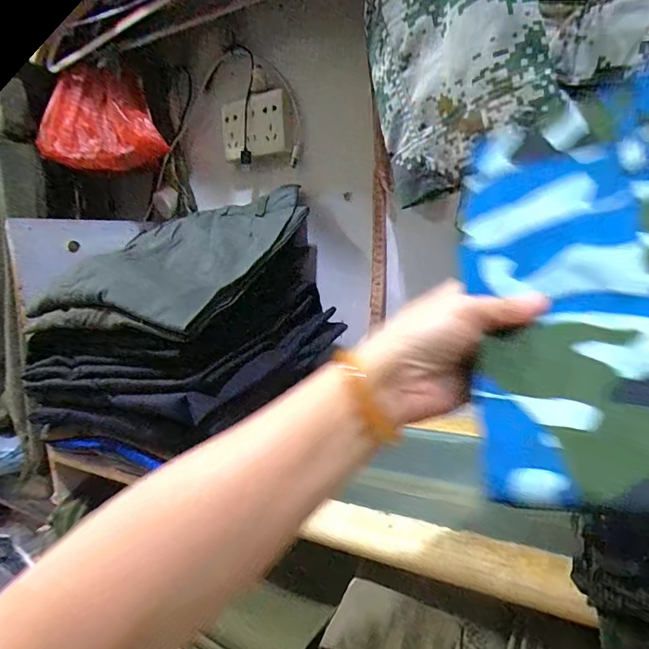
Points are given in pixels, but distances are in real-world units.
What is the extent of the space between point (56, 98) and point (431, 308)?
741 millimetres

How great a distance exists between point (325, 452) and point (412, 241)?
392 millimetres

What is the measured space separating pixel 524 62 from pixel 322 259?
0.348 m

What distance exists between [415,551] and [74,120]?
78.0cm

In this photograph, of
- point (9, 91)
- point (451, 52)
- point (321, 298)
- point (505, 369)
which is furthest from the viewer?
point (9, 91)

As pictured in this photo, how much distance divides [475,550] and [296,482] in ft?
0.672

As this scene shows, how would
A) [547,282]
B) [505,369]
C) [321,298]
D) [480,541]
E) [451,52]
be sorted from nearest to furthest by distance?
[505,369] < [547,282] < [480,541] < [451,52] < [321,298]

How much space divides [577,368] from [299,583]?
0.334 meters

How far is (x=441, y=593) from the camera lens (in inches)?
15.16

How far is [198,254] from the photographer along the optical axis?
0.543m

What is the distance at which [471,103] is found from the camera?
40.4 cm

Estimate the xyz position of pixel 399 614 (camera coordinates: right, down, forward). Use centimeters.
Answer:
(6.4, 24.5, 37.3)

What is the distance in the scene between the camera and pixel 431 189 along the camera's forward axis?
17.95 inches

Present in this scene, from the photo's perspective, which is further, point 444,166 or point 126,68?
point 126,68

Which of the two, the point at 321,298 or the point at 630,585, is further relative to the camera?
the point at 321,298

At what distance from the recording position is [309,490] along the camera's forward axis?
23.7 cm

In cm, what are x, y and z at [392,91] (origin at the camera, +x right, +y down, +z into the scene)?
(7.1, -24.4, 46.4)

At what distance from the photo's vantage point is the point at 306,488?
236 mm

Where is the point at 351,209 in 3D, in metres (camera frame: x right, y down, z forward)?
(0.038, -0.161, 0.618)

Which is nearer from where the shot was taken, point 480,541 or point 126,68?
point 480,541

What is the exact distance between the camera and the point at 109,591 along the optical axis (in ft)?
0.658

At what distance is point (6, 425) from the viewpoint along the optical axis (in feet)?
2.786

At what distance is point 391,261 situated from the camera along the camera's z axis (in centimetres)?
59.2
